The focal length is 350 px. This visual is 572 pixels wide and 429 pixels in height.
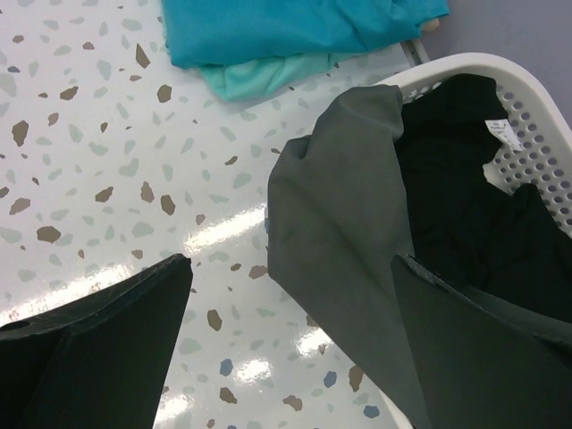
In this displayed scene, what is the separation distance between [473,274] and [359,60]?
24.5 centimetres

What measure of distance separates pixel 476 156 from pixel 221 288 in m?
0.271

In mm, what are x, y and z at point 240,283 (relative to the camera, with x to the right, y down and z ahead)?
(-50, 61, 339)

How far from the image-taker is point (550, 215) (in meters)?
0.320

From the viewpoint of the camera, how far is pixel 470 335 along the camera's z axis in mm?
85

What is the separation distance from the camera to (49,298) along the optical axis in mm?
321

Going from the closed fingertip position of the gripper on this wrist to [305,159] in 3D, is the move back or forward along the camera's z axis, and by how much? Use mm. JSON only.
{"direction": "forward", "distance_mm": 84}

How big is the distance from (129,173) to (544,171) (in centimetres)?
39.0

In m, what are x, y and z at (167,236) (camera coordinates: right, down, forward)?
(-0.121, 0.016, 0.337)

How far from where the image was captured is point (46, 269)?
12.73 inches

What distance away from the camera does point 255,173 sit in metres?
0.351

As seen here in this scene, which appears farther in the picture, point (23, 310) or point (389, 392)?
point (23, 310)

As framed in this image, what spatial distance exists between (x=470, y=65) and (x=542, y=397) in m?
0.292

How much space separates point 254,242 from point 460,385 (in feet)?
0.877

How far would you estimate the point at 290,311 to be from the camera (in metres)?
0.341

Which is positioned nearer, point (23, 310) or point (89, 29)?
point (23, 310)

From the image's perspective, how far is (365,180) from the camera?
22.5cm

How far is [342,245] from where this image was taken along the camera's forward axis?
24.5cm

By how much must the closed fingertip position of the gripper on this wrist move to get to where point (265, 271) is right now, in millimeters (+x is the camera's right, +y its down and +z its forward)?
(-25, 32, 193)

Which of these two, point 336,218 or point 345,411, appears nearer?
point 336,218

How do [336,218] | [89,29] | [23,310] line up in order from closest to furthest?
[336,218] → [23,310] → [89,29]

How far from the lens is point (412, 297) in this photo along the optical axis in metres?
0.127

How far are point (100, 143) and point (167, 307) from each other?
28.0 cm

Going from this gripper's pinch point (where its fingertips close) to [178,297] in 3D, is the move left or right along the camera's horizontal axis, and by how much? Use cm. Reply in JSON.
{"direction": "left", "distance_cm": 4.3}

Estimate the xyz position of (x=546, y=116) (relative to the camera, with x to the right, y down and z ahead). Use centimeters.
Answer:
(21.4, -8.7, 29.3)

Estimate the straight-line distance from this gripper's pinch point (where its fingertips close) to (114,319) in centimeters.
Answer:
7.6

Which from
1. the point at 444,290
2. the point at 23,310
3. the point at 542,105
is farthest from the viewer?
the point at 23,310
